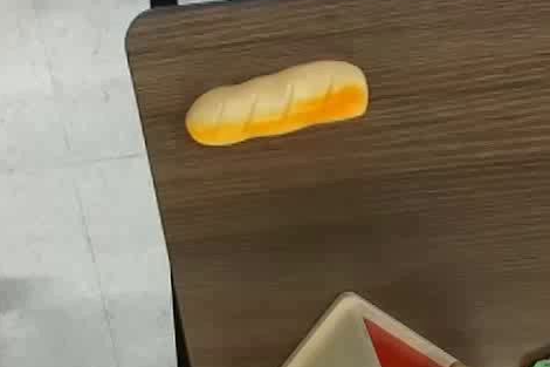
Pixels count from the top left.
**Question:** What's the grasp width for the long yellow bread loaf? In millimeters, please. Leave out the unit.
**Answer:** 33

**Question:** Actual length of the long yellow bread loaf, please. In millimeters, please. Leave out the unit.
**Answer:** 104

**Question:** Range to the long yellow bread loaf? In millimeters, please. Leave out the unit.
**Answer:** 483

